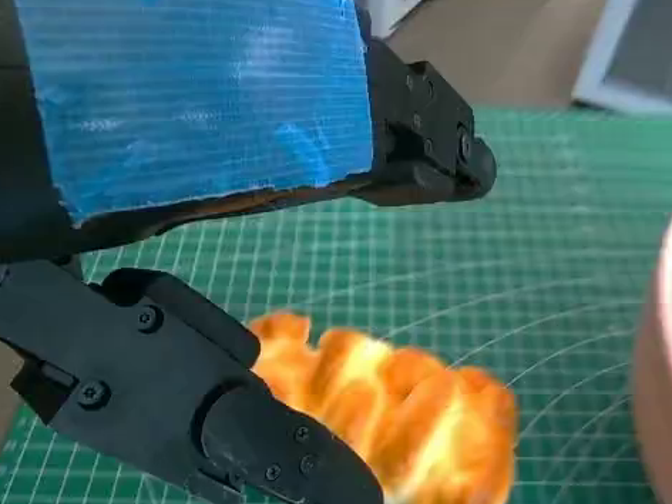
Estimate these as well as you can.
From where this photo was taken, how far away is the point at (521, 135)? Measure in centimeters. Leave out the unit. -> 33.6
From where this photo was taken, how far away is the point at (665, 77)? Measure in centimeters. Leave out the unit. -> 108.9
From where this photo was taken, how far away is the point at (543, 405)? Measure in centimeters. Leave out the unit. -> 23.0
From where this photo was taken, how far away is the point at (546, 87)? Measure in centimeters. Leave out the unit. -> 133.8
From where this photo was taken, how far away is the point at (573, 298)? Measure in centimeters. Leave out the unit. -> 26.3
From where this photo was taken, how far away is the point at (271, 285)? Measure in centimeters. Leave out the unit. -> 27.1
